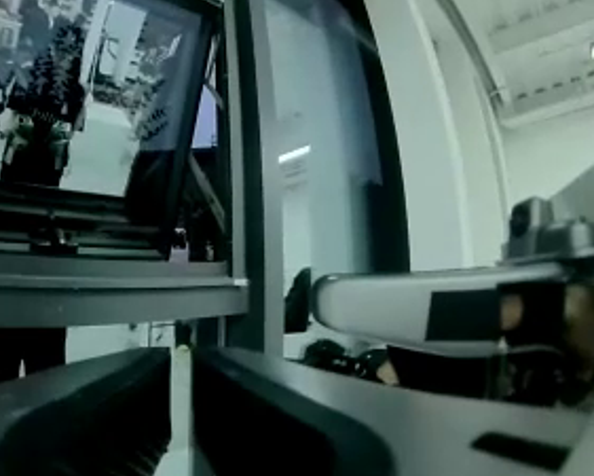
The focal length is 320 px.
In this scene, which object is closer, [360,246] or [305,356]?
[305,356]

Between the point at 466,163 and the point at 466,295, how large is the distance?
226.3 centimetres

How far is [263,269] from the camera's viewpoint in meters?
0.687

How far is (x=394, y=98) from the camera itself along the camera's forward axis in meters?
1.347

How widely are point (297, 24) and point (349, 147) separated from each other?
60.3 cm

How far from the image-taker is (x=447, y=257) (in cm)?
123.6

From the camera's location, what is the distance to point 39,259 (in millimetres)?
376

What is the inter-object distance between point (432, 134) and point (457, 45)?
4.543 feet

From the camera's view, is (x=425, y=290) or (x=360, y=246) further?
(x=360, y=246)

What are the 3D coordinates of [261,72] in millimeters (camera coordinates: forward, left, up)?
(715, 68, 396)

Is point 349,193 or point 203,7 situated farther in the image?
point 349,193

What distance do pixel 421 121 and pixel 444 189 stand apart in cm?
28.4

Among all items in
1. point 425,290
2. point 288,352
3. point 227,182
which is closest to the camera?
point 425,290

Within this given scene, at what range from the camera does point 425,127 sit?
1281 millimetres

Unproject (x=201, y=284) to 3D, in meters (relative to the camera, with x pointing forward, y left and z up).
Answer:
(0.601, 0.177, -0.093)

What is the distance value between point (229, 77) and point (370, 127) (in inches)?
43.25

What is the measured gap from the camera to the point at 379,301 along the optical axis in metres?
0.140

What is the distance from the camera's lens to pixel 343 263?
1.381m

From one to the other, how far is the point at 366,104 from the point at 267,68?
1.030 meters

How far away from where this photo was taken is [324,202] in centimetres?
130.2

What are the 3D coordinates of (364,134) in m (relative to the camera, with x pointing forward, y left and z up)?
(1.583, -0.348, 0.495)

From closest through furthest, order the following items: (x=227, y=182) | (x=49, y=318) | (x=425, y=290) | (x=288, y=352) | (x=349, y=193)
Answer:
(x=425, y=290)
(x=49, y=318)
(x=227, y=182)
(x=288, y=352)
(x=349, y=193)

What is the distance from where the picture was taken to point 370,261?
60.77 inches
